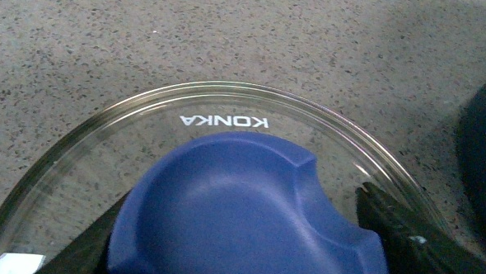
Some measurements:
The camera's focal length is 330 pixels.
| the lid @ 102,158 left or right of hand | left |
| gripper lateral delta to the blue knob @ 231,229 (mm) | left 7 |
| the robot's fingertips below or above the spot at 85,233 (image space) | above |
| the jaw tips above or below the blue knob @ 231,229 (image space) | above |
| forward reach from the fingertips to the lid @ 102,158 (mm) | 32 |
